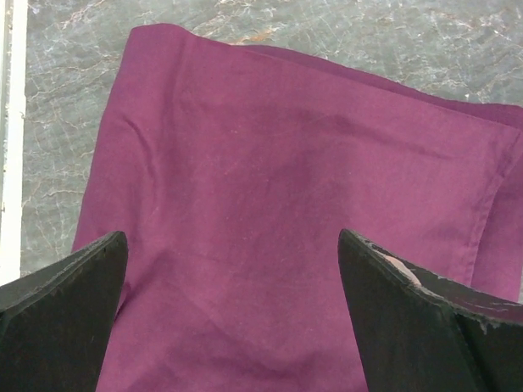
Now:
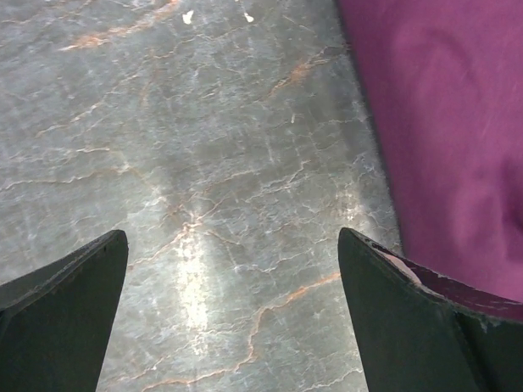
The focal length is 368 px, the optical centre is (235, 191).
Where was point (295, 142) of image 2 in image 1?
hidden
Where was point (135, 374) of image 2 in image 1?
hidden
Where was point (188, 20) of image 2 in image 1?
hidden
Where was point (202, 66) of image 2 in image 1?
hidden
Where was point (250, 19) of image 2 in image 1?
hidden
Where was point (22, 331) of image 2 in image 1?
on the gripper
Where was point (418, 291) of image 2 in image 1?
on the gripper
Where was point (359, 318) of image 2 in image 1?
on the gripper
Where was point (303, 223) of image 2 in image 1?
hidden
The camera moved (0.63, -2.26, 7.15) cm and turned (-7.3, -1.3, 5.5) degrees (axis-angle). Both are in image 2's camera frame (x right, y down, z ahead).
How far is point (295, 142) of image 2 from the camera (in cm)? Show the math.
In image 1: hidden, so can't triangulate
Depth by eye ≈ 29.2 cm
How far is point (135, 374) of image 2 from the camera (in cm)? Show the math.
In image 1: hidden, so can't triangulate
Depth by eye ≈ 30.1 cm
